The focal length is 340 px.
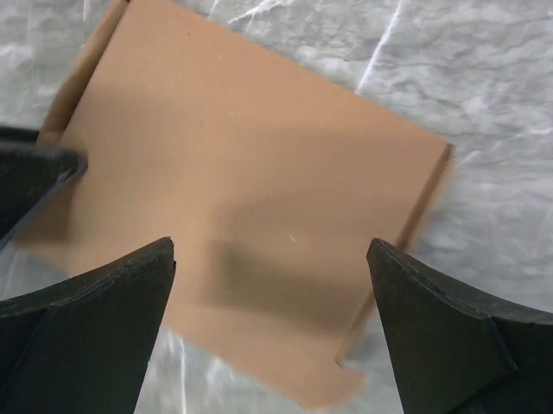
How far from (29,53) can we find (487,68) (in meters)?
0.292

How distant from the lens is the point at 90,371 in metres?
0.086

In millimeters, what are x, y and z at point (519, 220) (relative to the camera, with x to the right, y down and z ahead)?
(148, 10, 210)

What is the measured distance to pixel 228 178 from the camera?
0.607ft

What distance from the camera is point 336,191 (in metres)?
0.182

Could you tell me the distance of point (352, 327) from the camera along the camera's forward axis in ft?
0.598

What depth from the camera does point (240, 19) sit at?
0.698 feet

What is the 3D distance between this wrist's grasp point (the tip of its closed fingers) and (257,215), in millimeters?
39

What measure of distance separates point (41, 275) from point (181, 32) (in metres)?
0.181

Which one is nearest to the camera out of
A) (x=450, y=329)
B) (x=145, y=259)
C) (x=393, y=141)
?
(x=450, y=329)

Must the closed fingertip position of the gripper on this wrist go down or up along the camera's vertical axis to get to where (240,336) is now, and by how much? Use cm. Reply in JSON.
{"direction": "down", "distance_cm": 5.4}

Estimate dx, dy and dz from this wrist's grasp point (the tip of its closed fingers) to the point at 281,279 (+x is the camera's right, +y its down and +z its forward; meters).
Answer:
(0.004, 0.022, 0.035)

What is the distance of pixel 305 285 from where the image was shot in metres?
0.183

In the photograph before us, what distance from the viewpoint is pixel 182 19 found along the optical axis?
7.28 inches

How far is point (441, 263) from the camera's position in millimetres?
213

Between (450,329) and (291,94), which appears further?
(291,94)

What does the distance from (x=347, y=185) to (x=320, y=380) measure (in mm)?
107

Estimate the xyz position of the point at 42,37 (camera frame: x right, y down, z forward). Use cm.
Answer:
(-15.6, -10.9, 21.8)

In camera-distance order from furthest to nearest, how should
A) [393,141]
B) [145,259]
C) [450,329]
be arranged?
1. [393,141]
2. [145,259]
3. [450,329]

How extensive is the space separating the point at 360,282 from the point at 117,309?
0.122m

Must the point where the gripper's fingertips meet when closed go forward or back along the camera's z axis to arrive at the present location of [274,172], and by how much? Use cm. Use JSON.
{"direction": "forward", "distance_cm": 3.5}

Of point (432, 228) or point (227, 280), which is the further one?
point (432, 228)

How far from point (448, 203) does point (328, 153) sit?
88mm

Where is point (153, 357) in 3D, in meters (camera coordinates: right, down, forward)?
(-0.085, 0.101, 0.222)

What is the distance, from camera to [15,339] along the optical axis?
62mm

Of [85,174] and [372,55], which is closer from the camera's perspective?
[85,174]

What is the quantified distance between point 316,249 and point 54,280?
0.580ft
